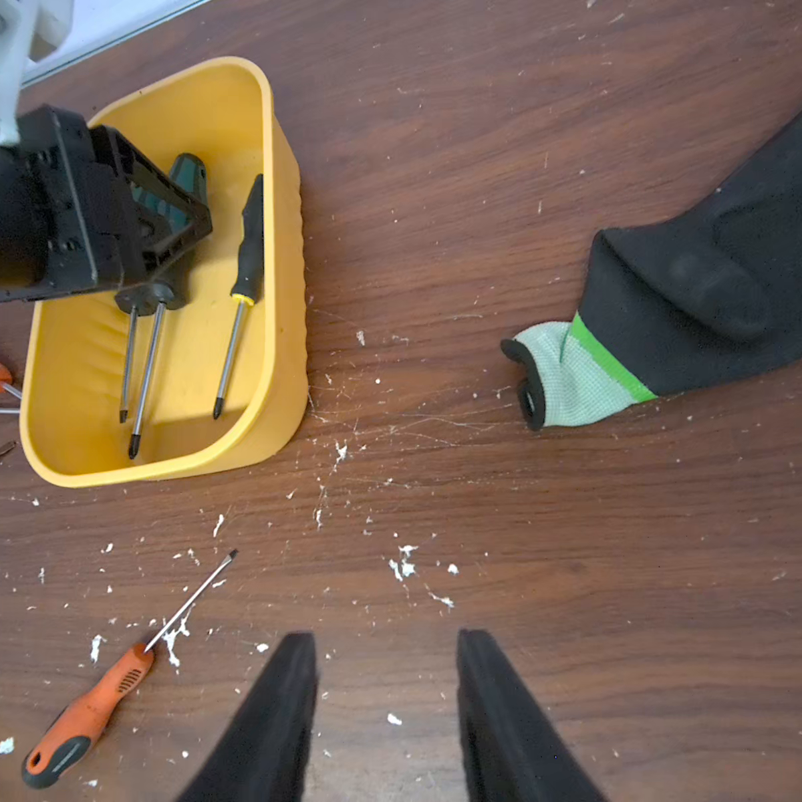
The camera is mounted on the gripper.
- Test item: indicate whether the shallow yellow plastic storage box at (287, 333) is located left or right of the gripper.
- left
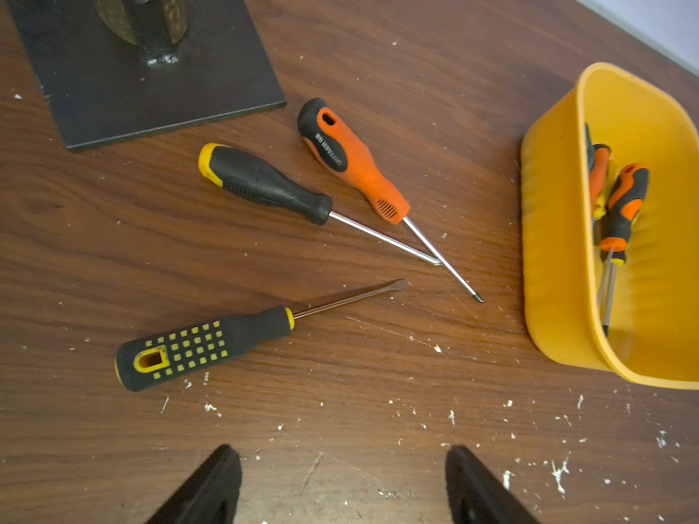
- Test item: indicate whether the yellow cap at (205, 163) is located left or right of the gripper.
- left
